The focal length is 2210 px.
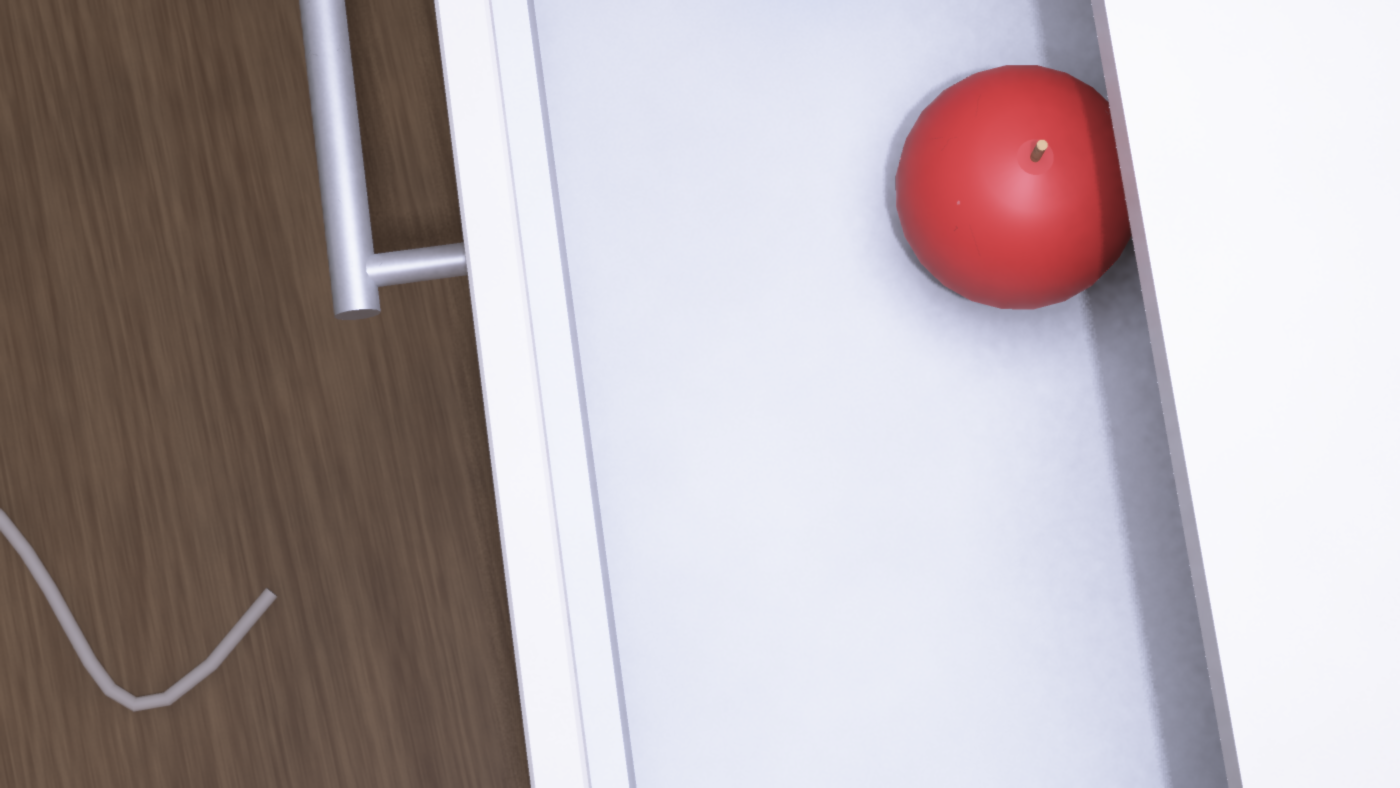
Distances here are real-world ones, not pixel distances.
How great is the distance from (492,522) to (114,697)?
0.161m

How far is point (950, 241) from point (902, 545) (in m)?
0.081

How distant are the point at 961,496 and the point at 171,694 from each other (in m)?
0.416

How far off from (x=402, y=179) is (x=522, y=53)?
403 millimetres

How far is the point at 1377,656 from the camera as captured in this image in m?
0.454

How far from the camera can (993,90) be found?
525mm

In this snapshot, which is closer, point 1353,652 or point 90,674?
point 1353,652

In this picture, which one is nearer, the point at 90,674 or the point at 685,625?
the point at 685,625

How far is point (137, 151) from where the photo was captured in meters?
0.902

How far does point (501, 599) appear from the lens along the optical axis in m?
0.872

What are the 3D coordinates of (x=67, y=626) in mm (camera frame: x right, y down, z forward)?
(-248, 91, 864)

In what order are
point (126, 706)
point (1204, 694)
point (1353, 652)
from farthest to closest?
point (126, 706) > point (1204, 694) > point (1353, 652)

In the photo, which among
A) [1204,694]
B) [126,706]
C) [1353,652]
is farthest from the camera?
[126,706]

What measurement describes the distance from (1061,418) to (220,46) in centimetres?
47.7

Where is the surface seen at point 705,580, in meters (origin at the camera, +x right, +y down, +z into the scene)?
(0.001, 0.047, 0.554)

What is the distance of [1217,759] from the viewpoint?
0.548 meters

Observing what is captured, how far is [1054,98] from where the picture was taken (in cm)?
52.2

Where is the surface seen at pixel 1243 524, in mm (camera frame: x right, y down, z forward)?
(113, 27, 459)

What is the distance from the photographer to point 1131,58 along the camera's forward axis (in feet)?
1.559

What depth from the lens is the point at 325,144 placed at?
0.525m

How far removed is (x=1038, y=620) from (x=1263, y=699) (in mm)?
105

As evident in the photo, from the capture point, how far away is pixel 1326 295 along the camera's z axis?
46.7cm

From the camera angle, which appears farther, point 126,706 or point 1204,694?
point 126,706
